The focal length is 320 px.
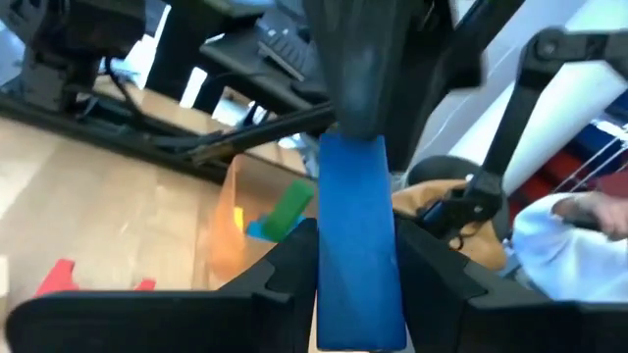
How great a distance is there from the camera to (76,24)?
257 mm

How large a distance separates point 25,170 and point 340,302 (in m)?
0.317

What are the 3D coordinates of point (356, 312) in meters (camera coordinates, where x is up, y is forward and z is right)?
(-0.036, 0.086, 0.011)

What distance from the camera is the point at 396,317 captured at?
8.6 centimetres

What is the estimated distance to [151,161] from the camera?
358 millimetres

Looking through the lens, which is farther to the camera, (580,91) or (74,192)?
(580,91)

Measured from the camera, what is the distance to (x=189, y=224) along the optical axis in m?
0.325

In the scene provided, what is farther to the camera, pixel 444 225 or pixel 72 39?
pixel 444 225

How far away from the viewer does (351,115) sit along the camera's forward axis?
101 mm

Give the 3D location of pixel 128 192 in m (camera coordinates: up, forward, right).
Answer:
(-0.013, 0.311, -0.186)

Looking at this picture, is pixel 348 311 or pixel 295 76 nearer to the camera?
pixel 348 311

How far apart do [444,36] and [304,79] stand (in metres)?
0.590

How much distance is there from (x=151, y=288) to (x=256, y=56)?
594 millimetres

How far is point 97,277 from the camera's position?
0.768ft

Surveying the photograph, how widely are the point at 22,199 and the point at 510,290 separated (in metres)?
0.328

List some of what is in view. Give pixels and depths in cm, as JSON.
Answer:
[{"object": "long blue bar", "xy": [358, 240], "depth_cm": 9.5}]

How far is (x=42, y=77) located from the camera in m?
0.289

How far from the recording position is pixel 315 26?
0.356 feet
